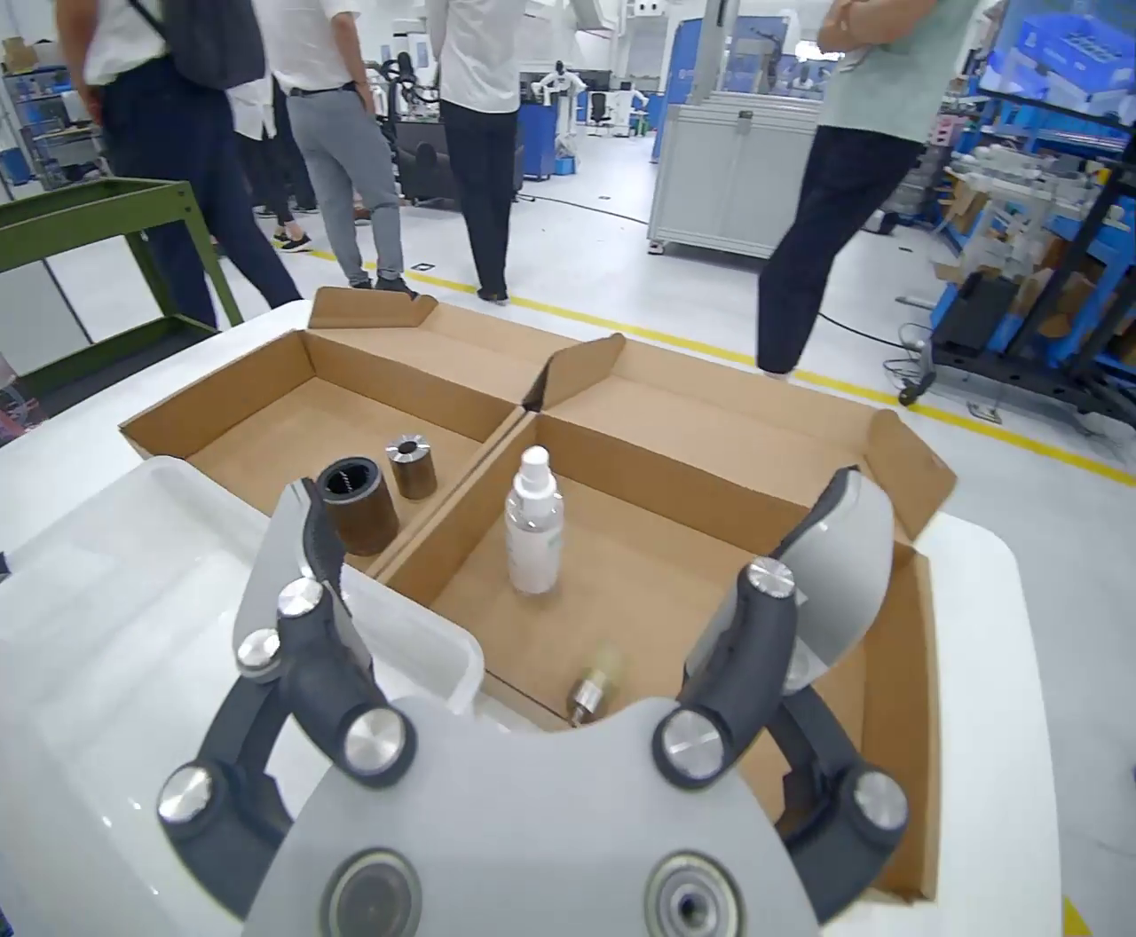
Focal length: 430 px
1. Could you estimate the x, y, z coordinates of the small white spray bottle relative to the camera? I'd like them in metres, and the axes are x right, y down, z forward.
(-0.010, 0.032, 0.265)
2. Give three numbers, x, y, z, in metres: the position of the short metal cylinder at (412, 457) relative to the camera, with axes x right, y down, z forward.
(-0.121, 0.003, 0.374)
